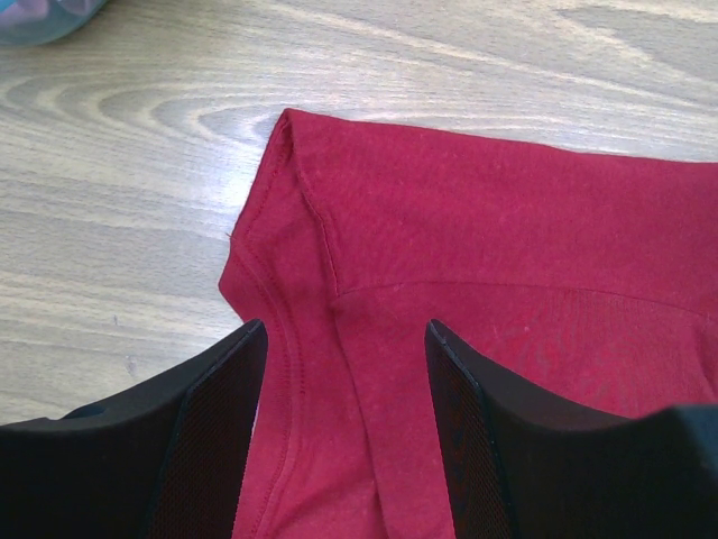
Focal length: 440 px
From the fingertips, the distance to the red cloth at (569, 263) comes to five inches.
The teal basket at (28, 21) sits seven inches from the gripper's fingertips.
